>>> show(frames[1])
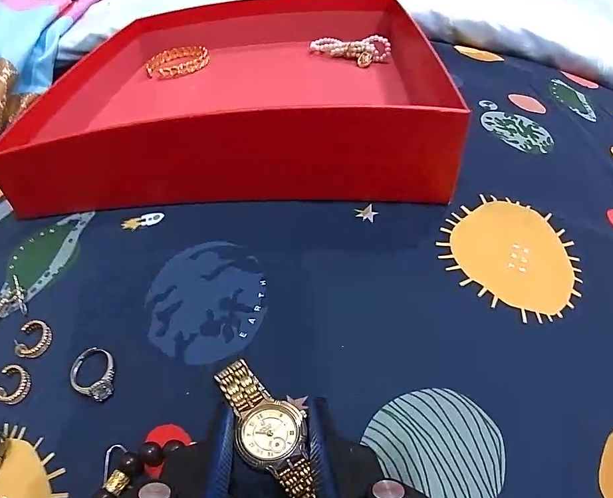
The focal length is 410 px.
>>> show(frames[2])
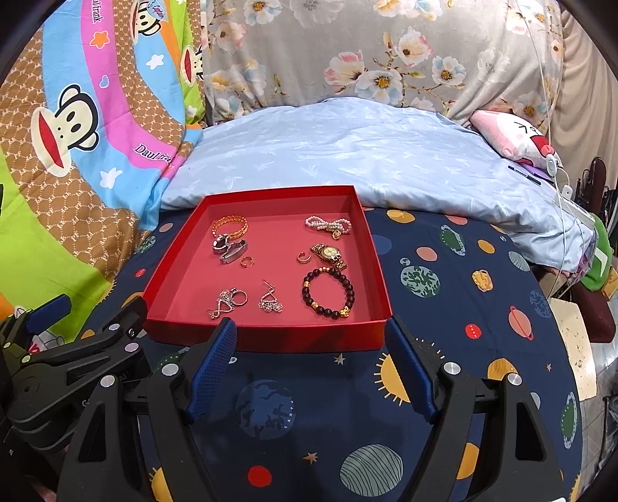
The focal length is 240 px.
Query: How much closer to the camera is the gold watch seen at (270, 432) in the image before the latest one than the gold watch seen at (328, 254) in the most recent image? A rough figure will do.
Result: 166 mm
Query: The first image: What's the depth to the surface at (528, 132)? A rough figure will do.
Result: 235 mm
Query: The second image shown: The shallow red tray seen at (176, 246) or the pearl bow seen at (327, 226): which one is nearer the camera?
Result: the shallow red tray
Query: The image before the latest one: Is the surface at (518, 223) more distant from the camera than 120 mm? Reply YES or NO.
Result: YES
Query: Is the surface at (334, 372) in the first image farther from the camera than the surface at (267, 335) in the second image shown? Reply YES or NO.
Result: NO
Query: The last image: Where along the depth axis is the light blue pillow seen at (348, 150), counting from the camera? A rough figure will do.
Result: 507 mm
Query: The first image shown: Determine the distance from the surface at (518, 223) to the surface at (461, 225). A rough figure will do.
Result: 31 mm
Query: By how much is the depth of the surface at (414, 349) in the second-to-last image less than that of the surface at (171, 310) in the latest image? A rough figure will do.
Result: 107 mm
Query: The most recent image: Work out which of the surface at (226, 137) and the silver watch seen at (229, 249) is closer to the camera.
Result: the silver watch seen at (229, 249)
